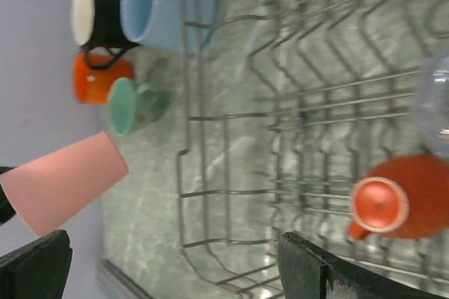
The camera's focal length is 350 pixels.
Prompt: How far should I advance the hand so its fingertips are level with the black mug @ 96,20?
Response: 41.8 centimetres

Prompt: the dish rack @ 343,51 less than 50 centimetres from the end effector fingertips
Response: Yes

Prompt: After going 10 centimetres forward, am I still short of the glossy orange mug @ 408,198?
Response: No

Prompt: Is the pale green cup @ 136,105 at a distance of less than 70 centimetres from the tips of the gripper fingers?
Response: Yes

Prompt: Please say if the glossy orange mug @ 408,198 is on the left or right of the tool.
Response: Right

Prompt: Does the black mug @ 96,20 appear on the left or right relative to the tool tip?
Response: Left

